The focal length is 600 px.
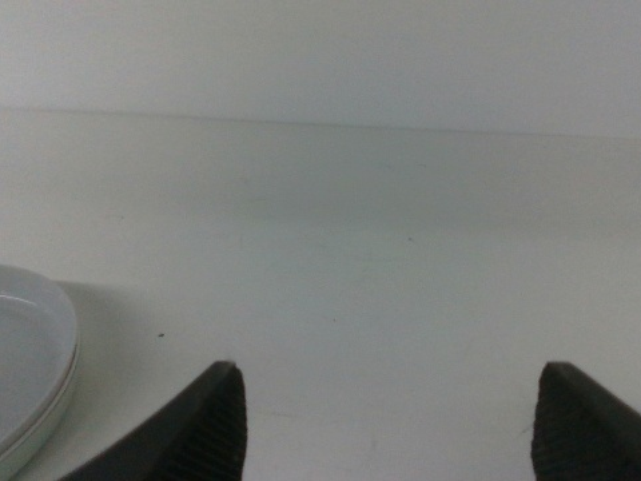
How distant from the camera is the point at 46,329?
0.36 metres

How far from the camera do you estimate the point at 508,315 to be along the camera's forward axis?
14.50 inches

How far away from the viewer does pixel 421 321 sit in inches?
14.48

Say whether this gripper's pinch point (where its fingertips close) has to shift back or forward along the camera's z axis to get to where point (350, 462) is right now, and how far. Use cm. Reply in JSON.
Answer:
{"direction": "forward", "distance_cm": 16.8}

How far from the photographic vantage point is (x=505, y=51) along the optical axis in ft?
1.85

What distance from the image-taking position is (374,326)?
0.36 metres

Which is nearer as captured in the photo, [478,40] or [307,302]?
[307,302]

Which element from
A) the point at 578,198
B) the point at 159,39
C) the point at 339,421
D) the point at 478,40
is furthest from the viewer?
the point at 159,39

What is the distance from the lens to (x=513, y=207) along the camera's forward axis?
0.48 metres

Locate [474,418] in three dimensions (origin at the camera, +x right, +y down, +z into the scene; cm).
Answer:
(7.8, 9.1, 30.4)

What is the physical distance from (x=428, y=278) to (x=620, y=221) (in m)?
0.17

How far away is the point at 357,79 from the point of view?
60.6 cm

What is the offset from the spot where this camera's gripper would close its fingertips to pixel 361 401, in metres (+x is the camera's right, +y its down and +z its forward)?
(0.007, 0.053, 0.199)

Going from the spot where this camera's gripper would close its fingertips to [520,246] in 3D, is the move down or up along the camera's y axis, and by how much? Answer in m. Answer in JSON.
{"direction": "up", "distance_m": 0.027}

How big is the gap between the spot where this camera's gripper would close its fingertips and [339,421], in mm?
198

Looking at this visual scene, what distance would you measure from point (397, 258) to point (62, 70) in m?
0.45

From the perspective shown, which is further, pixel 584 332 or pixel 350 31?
pixel 350 31

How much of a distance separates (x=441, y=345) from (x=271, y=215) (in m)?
0.18

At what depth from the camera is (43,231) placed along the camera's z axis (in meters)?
0.46

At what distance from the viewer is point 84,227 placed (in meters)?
0.47

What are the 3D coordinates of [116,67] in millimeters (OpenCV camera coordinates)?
(-212, -181, 652)

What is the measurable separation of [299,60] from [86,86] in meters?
0.24

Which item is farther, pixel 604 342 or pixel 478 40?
pixel 478 40

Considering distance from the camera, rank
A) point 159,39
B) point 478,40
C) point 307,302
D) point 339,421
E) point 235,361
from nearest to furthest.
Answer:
point 339,421 → point 235,361 → point 307,302 → point 478,40 → point 159,39

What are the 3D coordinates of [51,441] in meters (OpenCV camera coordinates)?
(-0.131, 0.098, 0.306)

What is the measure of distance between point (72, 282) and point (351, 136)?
29.4 cm

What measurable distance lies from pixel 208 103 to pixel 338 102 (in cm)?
13.9
